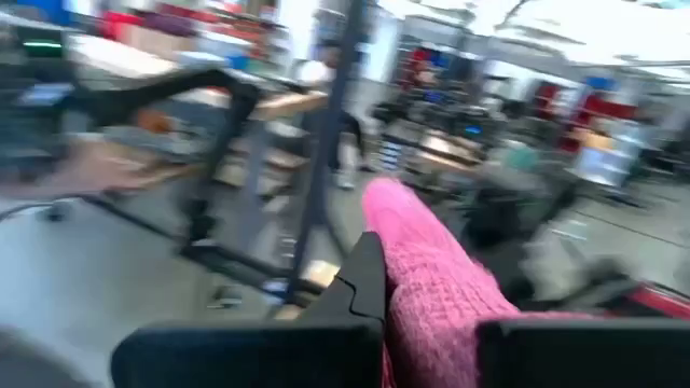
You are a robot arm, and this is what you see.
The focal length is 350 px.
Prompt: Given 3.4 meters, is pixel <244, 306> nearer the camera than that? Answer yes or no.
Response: yes

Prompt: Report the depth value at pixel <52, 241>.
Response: Pixel <52, 241> sits about 1.8 meters away.

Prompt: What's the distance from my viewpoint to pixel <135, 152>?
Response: Close to 1.9 meters.

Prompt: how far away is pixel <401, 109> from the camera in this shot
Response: The camera is 2.2 meters from pixel <401, 109>.

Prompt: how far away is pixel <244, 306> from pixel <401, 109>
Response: ~1.4 meters

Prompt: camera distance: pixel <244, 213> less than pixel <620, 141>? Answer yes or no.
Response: yes

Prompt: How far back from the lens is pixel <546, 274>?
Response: Somewhere near 2.7 meters.

